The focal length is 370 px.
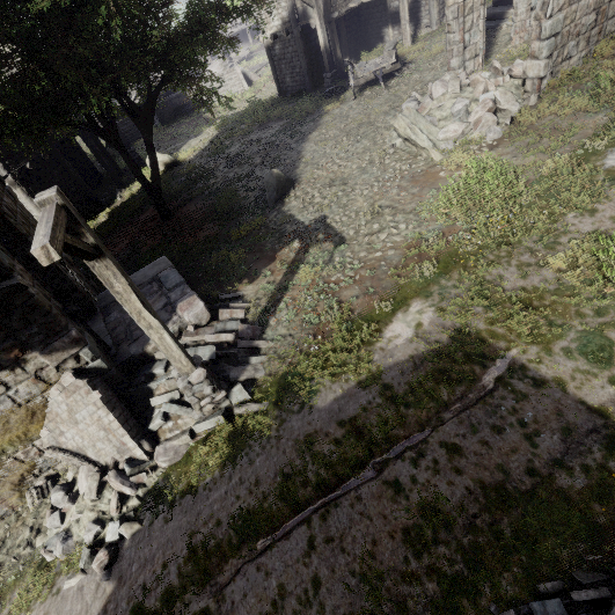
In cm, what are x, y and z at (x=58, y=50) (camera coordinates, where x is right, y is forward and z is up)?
(-632, 932, 649)

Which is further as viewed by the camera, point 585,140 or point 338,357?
point 585,140

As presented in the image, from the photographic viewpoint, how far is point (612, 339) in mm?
5585

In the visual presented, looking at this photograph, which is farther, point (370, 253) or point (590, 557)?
point (370, 253)

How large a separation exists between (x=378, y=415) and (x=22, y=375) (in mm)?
6360

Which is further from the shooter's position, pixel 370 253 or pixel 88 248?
pixel 370 253

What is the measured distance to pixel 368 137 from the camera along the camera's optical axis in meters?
13.4

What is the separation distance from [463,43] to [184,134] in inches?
828

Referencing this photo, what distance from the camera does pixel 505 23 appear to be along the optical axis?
15712mm

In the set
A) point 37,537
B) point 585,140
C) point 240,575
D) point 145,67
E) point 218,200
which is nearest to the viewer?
point 240,575

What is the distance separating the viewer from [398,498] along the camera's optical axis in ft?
16.7

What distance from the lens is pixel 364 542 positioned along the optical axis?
15.8 ft

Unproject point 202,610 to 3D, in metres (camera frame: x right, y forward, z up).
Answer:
(-1.48, 4.94, -4.26)

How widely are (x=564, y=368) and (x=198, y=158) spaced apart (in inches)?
794

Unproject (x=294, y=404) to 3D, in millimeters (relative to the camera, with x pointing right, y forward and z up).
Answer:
(-247, 6745, -1801)

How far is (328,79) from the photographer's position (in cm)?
1965

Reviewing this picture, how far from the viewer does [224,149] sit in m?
19.8

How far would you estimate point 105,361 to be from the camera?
7.21m

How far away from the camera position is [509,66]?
1226 centimetres

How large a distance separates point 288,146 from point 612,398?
14562 mm

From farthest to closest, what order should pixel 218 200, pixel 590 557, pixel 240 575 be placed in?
pixel 218 200
pixel 240 575
pixel 590 557

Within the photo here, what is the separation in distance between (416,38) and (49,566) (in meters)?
25.5

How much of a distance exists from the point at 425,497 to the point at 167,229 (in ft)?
44.3
